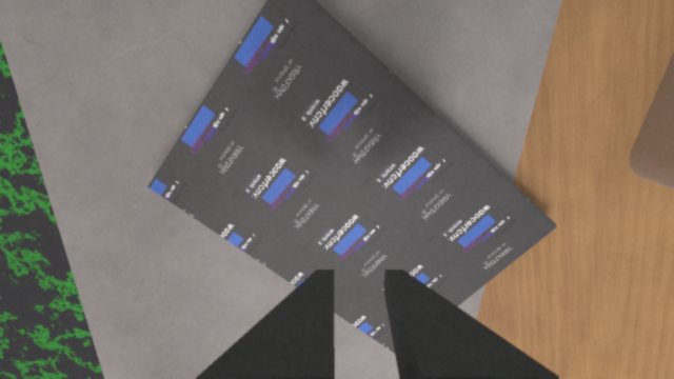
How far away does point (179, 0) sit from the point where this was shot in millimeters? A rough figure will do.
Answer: 158 mm.
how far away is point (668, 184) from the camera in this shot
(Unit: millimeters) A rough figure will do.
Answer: 165 mm.
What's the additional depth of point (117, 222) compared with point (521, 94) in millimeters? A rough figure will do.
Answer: 36 mm.
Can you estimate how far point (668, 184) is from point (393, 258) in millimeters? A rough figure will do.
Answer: 150 mm.
